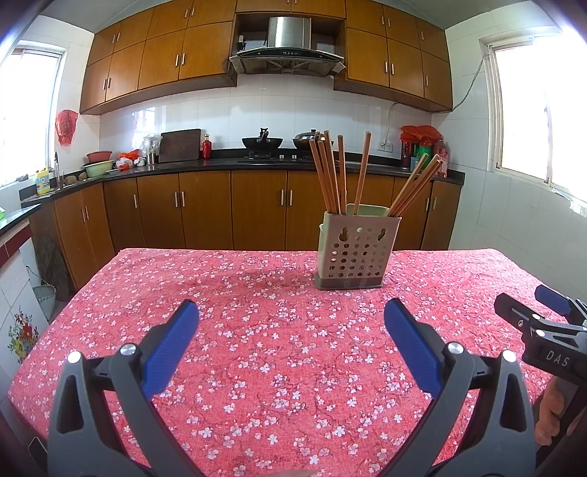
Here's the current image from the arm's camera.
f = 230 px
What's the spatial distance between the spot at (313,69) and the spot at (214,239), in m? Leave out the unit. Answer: 1.65
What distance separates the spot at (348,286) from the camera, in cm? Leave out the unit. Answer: 40
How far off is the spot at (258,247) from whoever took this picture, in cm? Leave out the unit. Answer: 166
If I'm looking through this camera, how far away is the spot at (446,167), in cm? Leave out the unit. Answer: 158
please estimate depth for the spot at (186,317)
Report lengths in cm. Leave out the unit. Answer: 10
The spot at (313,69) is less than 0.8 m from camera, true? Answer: No.
